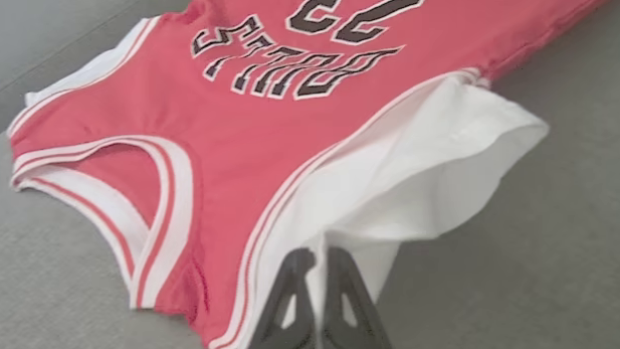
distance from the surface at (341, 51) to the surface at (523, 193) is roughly 14.2 cm
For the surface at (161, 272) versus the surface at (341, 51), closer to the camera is the surface at (161, 272).
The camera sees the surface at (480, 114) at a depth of 15.0 cm.
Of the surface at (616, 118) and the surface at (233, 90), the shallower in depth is the surface at (616, 118).
